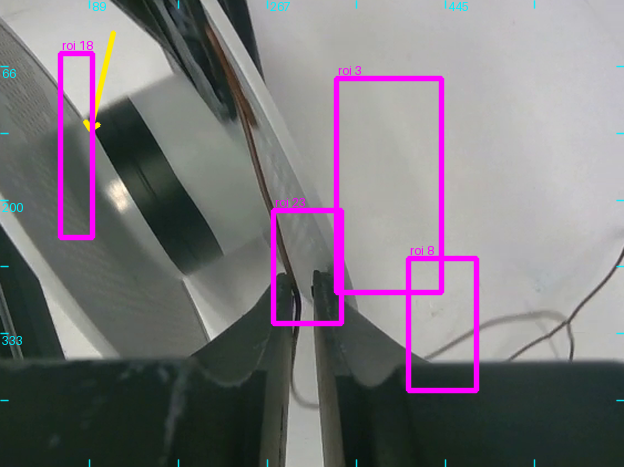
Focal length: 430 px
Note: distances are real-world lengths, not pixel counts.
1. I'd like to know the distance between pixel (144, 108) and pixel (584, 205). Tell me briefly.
Between pixel (144, 108) and pixel (584, 205), the distance is 279 mm.
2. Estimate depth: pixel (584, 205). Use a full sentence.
From the viewpoint of this photo, pixel (584, 205) is 289 mm away.
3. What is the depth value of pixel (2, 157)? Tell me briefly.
The camera is separated from pixel (2, 157) by 111 mm.
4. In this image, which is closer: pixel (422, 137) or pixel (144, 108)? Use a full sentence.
Measured from the camera, the closer of pixel (422, 137) and pixel (144, 108) is pixel (144, 108).
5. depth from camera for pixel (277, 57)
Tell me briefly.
Pixel (277, 57) has a depth from the camera of 317 mm.
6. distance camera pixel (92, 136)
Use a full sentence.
Relative to the camera, pixel (92, 136) sits at a depth of 156 mm.
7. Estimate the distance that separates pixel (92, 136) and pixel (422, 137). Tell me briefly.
From pixel (92, 136) to pixel (422, 137) it is 217 mm.
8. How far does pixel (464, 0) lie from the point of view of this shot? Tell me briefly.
In camera coordinates, pixel (464, 0) has a depth of 323 mm.
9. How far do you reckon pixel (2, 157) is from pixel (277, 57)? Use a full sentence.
Measured point to point, pixel (2, 157) and pixel (277, 57) are 240 mm apart.
